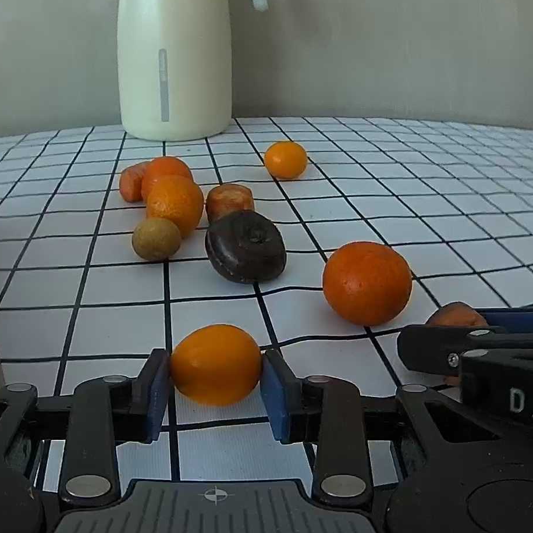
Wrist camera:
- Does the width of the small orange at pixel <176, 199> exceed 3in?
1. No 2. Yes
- 1. No
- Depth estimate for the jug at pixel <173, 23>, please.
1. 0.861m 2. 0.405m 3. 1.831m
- 2. 0.405m
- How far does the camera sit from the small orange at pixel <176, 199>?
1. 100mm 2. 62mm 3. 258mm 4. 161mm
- 3. 258mm
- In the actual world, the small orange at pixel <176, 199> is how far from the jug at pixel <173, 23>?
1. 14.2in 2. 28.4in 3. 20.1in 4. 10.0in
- 4. 10.0in
